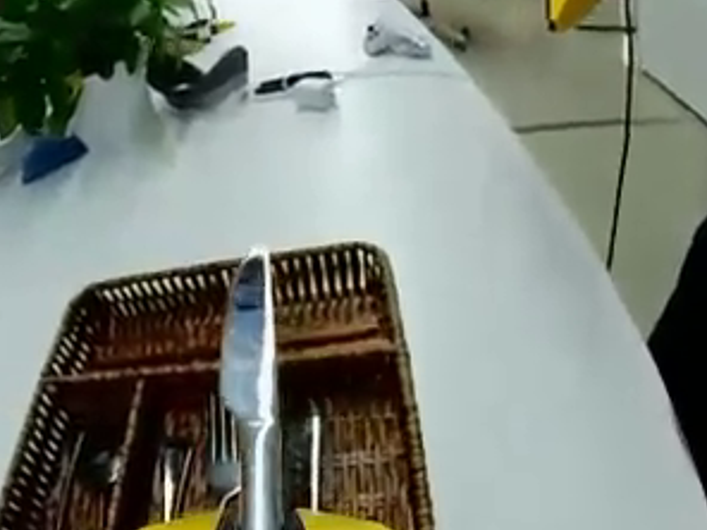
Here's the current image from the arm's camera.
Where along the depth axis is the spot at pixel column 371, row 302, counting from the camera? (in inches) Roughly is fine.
I'd say 15 inches.
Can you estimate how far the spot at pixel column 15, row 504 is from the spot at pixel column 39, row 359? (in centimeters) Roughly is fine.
Roughly 18 centimeters.
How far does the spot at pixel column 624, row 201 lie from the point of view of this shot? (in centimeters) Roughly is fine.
Depth: 162 centimeters.
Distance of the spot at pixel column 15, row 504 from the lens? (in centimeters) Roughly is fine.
The spot at pixel column 15, row 504 sits about 24 centimeters away.
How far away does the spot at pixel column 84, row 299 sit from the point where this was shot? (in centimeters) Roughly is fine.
It's 37 centimeters away.
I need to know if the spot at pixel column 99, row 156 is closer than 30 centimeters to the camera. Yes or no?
no
